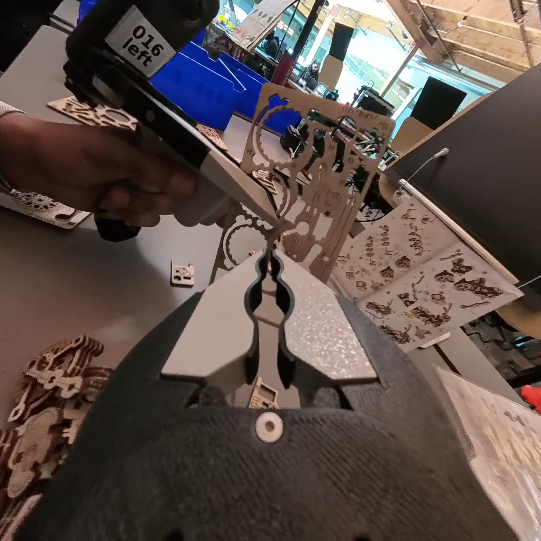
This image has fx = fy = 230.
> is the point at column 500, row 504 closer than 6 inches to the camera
no
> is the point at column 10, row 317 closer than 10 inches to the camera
yes
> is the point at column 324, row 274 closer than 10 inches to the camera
yes
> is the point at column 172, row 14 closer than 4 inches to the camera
no
